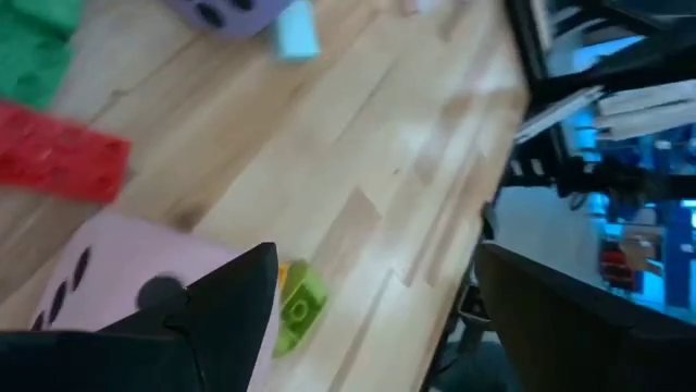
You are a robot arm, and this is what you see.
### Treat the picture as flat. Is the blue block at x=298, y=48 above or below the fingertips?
The blue block at x=298, y=48 appears above the fingertips in the picture.

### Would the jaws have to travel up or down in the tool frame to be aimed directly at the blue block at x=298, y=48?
Go up.

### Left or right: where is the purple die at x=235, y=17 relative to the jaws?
left

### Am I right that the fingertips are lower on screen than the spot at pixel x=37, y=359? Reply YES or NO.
NO.

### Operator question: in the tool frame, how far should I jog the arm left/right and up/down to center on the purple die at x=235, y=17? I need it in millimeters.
Shift 71 mm left and 82 mm up.

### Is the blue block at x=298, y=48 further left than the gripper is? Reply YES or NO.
YES.

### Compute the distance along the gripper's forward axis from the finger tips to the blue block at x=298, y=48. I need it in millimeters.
Roughly 169 mm ahead of the tips.

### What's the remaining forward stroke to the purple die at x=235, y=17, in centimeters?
Around 10.9 cm forward.

